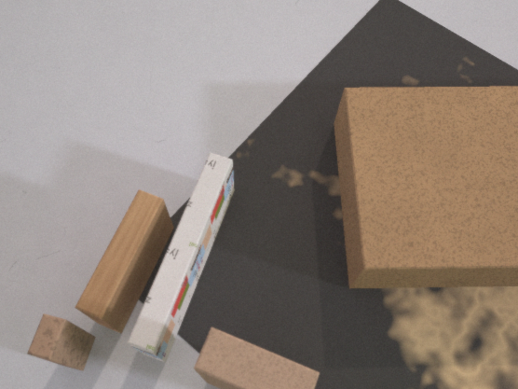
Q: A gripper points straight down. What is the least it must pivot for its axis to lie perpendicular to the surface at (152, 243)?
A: 90°
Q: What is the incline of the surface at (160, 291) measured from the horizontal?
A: 0°
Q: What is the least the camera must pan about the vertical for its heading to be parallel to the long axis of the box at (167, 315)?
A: 16°
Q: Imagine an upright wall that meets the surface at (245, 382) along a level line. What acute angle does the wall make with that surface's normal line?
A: 2°
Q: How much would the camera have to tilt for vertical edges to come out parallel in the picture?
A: 66°
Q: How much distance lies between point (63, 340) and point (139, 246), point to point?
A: 6 cm
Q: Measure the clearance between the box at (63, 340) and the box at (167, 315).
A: 3 cm
